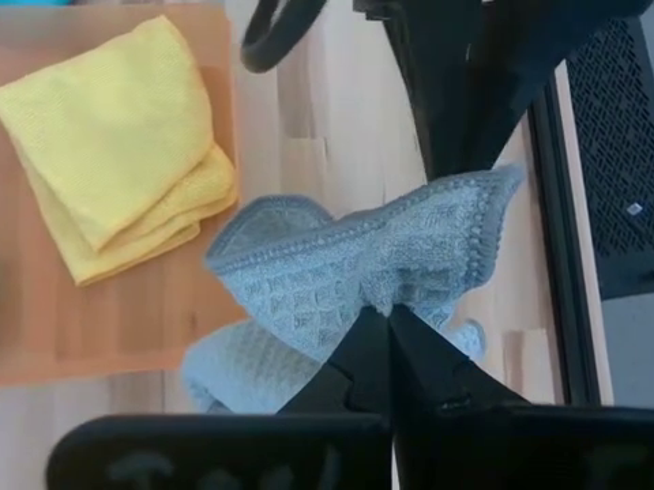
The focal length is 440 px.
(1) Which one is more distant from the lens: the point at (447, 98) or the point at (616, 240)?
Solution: The point at (616, 240).
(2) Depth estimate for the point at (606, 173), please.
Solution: ~694 mm.
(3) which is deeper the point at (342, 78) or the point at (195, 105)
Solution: The point at (342, 78).
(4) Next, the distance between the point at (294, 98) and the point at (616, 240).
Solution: ~574 mm.
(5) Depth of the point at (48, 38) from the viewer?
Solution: ~334 mm.
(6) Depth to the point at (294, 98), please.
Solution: ~382 mm.
